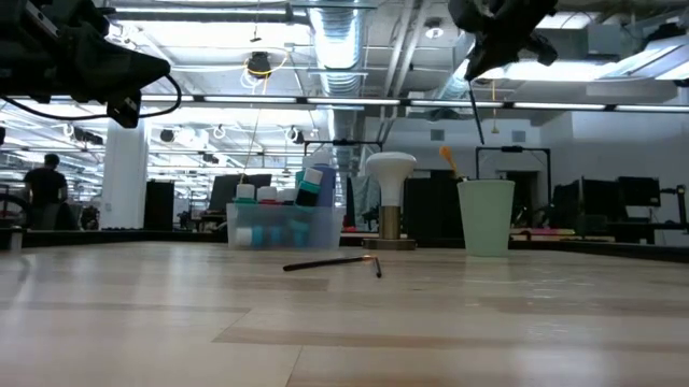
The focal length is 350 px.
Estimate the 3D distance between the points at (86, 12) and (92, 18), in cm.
0.9
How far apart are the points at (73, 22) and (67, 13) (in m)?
0.011
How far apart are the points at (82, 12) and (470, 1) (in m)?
0.466
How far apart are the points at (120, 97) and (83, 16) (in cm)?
9.4
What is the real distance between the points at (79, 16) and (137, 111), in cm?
11.6
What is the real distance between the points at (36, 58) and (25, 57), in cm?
5.4
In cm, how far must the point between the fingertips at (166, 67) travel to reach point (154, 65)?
1.2
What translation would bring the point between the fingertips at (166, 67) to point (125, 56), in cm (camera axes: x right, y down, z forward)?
-3.5, -0.6, -1.5
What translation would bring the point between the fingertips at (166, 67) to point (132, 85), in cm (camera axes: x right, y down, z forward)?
-3.5, 2.0, -0.1
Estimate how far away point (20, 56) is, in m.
0.345
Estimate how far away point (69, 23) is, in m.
0.370
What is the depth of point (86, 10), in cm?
38.4
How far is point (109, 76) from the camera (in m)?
0.356
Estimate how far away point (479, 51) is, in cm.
53.2
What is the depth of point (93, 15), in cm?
39.4
